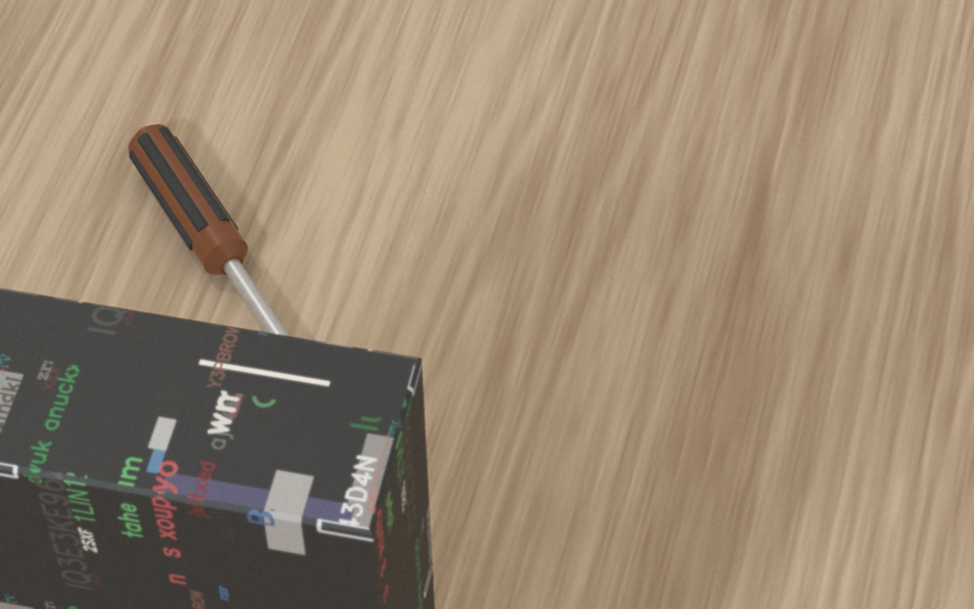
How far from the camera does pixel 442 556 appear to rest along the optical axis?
0.566 metres

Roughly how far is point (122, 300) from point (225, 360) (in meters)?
0.234

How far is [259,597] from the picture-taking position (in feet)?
1.276

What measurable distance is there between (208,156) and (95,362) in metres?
0.262

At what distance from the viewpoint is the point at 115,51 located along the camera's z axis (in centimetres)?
66.5

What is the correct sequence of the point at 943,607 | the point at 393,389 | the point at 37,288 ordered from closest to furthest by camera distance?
the point at 393,389 → the point at 943,607 → the point at 37,288

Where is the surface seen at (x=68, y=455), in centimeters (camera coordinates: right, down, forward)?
(-6.6, 2.4, 37.4)

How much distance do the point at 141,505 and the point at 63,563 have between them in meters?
0.029

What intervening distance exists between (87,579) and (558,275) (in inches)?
9.50

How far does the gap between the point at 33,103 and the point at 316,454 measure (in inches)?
12.06

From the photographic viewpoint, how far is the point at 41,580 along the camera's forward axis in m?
0.400

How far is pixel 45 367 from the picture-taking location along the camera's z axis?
384 millimetres

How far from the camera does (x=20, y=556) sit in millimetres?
395

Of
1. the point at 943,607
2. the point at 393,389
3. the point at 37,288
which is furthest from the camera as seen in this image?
the point at 37,288

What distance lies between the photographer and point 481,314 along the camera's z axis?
1.997ft

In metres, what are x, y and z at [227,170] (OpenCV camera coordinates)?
(-0.070, -0.036, 0.638)

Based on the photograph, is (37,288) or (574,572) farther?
(37,288)

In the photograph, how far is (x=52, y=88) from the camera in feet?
2.154

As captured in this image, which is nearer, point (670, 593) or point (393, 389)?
point (393, 389)

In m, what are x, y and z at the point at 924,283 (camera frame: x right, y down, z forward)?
(0.113, -0.005, 0.614)

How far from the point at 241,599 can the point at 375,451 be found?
38 mm

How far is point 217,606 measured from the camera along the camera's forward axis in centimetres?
39.5

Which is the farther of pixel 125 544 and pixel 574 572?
pixel 574 572
